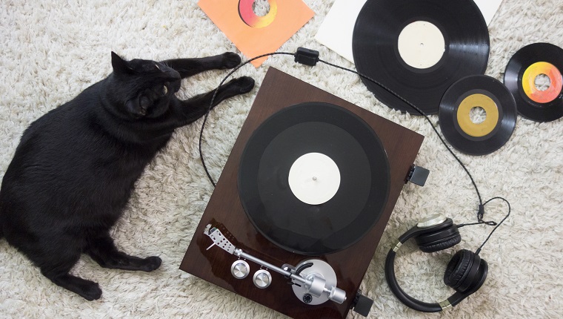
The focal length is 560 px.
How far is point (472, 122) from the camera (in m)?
1.31
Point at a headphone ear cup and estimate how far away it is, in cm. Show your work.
Location: (438, 239)
Opposite edges: (417, 244), (460, 234)
Apparent span = sqrt((460 - 417)**2 + (244 - 234)**2) = 44 px
Physical span ~ 9.0 cm
Depth = focal length * physical span / apparent span = 560 * 9.0 / 44 = 114.5 cm
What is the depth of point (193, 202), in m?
1.32
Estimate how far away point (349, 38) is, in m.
1.34
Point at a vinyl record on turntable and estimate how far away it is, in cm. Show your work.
Location: (313, 178)
Opposite edges: (276, 243), (352, 113)
Apparent span = sqrt((352 - 276)**2 + (243 - 113)**2) = 151 px
Physical span ~ 30.0 cm
Depth = focal length * physical span / apparent span = 560 * 30.0 / 151 = 111.3 cm
